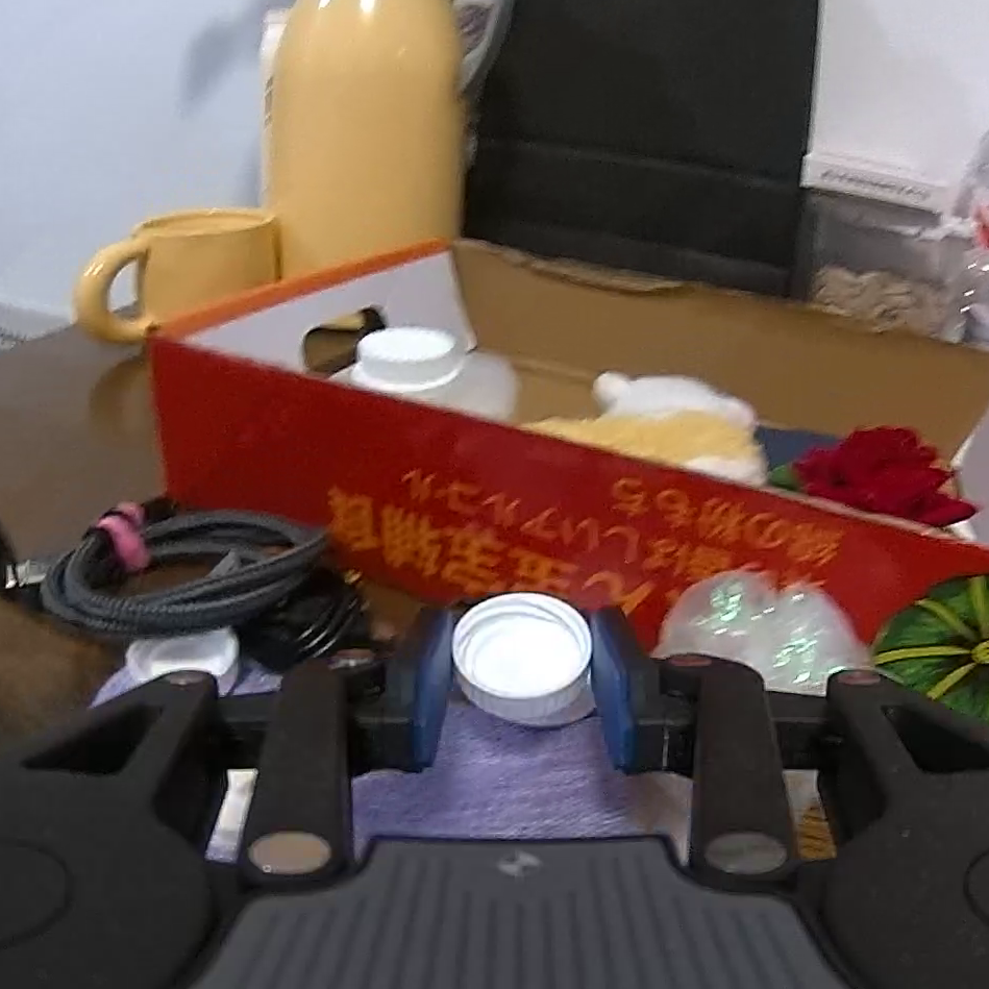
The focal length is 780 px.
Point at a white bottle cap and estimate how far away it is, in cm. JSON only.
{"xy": [401, 361], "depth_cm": 28.6}
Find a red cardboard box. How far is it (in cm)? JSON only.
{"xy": [447, 507], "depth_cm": 22.5}
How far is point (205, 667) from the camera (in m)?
0.184
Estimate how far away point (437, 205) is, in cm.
50.2
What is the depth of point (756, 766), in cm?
7.1
